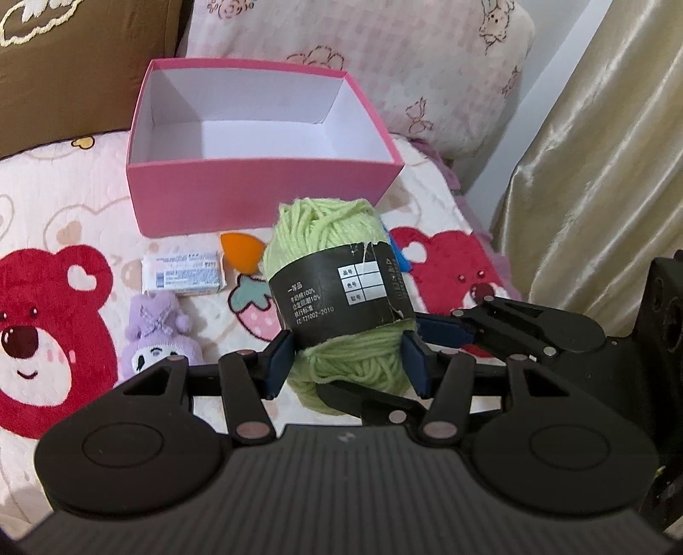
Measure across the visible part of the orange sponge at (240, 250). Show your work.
Real size ≈ 3.8 cm
Edge pixels: (237, 271), (244, 233)
Size in pixels = sqrt((244 - 237)^2 + (271 - 233)^2) = 39 px
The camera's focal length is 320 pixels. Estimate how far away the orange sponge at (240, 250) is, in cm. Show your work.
Distance from the camera = focal length * real size / size in pixels = 320 * 3.8 / 39 = 31.2 cm
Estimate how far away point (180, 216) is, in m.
0.284
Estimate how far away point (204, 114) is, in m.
0.390
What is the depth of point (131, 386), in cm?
6.7
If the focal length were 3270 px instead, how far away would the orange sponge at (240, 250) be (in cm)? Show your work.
Distance from the camera = focal length * real size / size in pixels = 3270 * 3.8 / 39 = 318.6 cm
